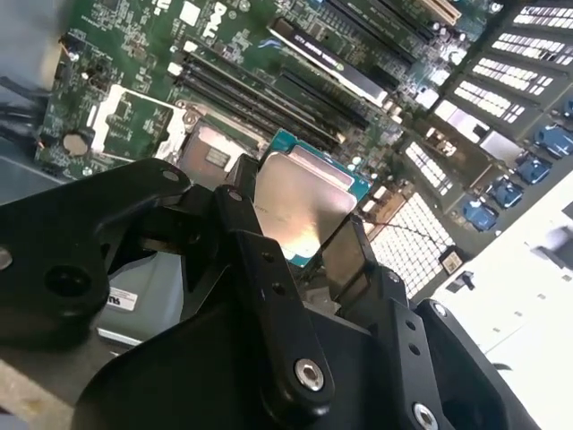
Prompt: Which is the closer of the two, point x=539, y=115 or point x=44, y=51?
Response: point x=539, y=115

Prompt: Please determine how far apart point x=44, y=51 and point x=456, y=356 are. A rough figure will do. Write numbers in words.
Response: three hundred fifty-eight millimetres

Prompt: What's the z-distance of point x=100, y=73 from the camera? A rough figure will do. Write numbers in words.
Response: two hundred eighty-three millimetres

Prompt: Looking at this photo, would you say point x=280, y=298 is nearer to the camera than point x=456, y=356? Reply YES or NO.
Response: YES

Prompt: What's the straight distance from point x=100, y=73 over to point x=280, y=298? A rough figure will do. Write numbers in words.
Response: two hundred eighty-seven millimetres

Prompt: Depth estimate for point x=332, y=383, please. A rough figure will do. Write numbers in words.
Response: sixty-three millimetres

